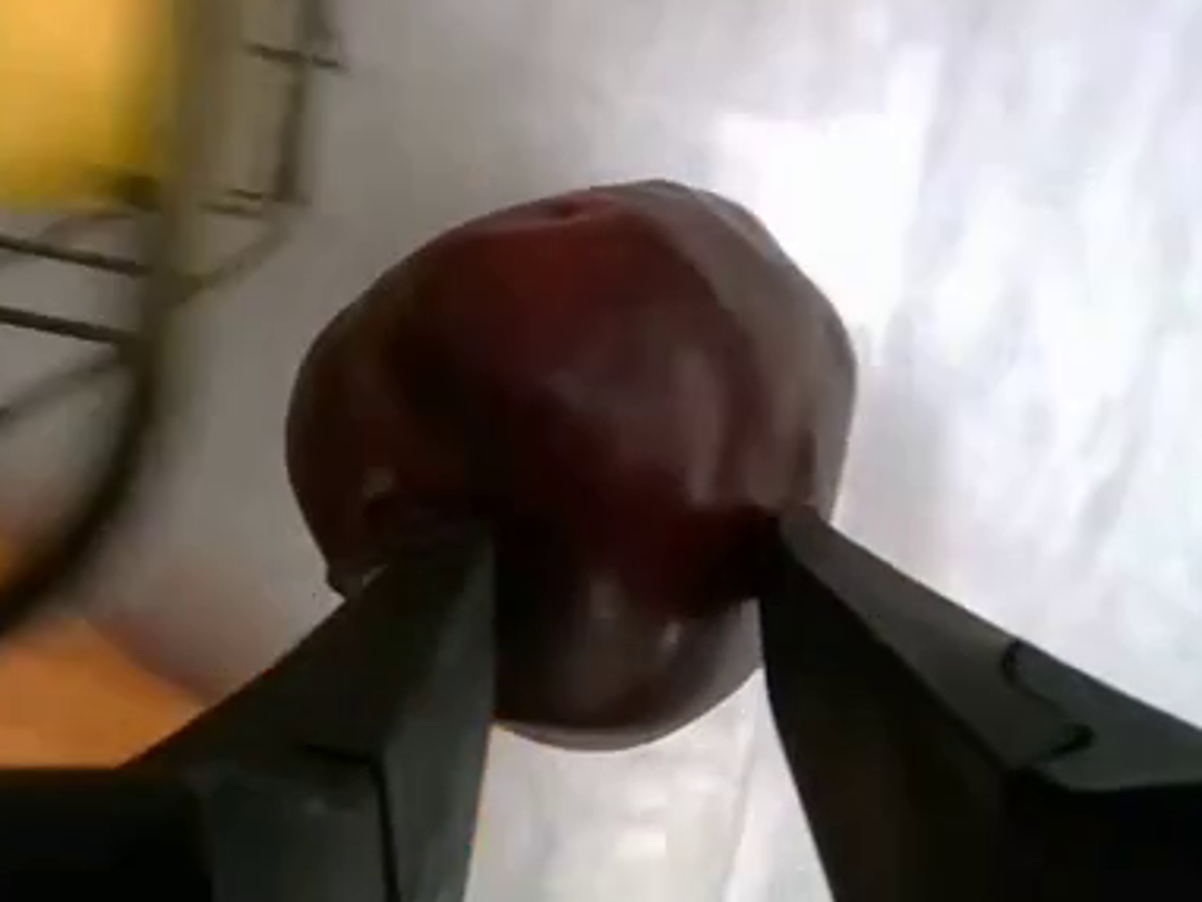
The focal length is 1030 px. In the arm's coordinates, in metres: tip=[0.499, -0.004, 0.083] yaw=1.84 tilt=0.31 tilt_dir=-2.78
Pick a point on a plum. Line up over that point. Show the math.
Plum: at (578, 443)
Going straight down, the gripper lands at: (624, 559)
Error right in the picture ≈ -0.004 m
Error up in the picture ≈ 0.015 m
Picture right, in the arm's axes = (cos(yaw), sin(yaw)) = (cos(1.84), sin(1.84)) = (-0.266, 0.964)
Picture up, in the arm's axes = (-sin(yaw), cos(yaw)) = (-0.964, -0.266)
Move = error right * picture right + error up * picture up = -0.004 * (-0.266, 0.964) + 0.015 * (-0.964, -0.266) = (-0.013, -0.008) m
Goal = tip + move = (0.499, -0.004) + (-0.013, -0.008) = (0.486, -0.012) m
Length of the move = sqrt((-0.013)^2 + (-0.008)^2) = 0.015 m
Lined up already (within 0.02 m)? 0.015 < 0.02, so yes
